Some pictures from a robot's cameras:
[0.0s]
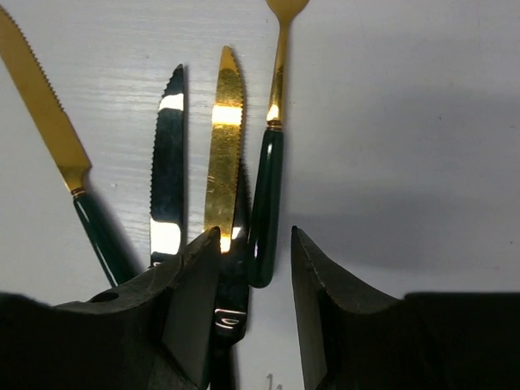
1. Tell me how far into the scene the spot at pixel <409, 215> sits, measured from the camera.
169 mm.
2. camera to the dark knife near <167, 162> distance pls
179 mm.
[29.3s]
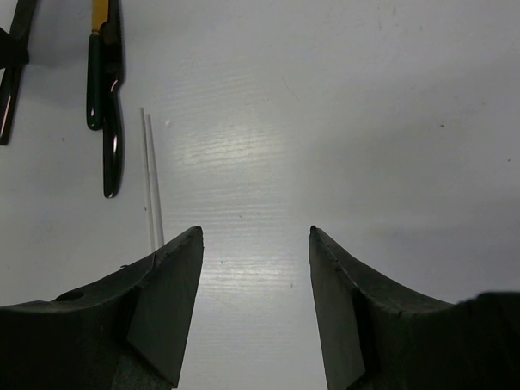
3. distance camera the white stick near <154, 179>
292 mm.
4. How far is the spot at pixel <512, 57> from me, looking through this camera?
221 mm.
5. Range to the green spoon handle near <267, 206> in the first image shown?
170 mm.
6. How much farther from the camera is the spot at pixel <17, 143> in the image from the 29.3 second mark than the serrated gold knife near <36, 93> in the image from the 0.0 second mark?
144 mm.
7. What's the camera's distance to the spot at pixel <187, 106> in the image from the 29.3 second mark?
281 mm.
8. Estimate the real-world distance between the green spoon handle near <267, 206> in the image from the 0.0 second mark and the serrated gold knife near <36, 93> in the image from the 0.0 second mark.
139 mm.
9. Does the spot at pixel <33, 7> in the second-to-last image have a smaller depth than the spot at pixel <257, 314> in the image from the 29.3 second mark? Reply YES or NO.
YES.
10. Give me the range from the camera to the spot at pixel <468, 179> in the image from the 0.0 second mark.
162 mm.
